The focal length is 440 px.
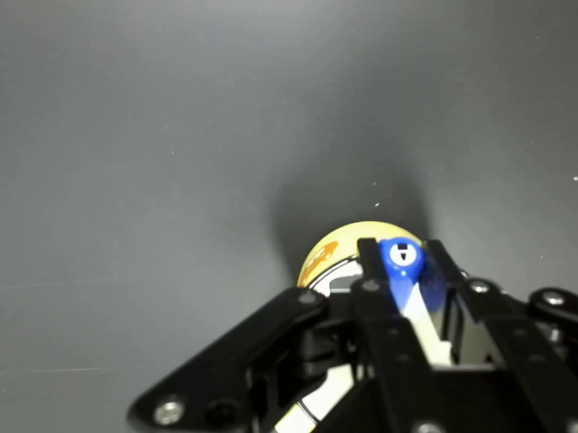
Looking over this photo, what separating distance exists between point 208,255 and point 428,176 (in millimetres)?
144

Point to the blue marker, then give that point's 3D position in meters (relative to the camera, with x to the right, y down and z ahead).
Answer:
(403, 270), at (0.041, 0.019, 0.155)

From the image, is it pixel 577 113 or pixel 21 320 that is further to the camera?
pixel 21 320

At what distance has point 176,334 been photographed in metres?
0.291

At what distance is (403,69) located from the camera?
25.1 centimetres

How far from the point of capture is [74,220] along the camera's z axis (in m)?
0.278

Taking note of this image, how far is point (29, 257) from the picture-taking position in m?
0.284

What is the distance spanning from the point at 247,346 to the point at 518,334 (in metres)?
0.061

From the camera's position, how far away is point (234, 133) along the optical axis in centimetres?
26.3

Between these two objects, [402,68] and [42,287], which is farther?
[42,287]

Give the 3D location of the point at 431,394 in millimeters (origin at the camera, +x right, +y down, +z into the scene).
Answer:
(25, 31, 75)

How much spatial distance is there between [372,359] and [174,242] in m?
0.209

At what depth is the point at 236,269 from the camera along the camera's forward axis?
280mm

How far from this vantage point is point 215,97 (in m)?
0.259

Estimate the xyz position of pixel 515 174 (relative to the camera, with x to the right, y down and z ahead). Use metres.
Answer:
(0.138, -0.026, 0.260)

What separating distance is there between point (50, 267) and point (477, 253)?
26.6 centimetres

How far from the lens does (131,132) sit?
266 mm

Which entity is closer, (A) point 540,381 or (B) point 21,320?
(A) point 540,381
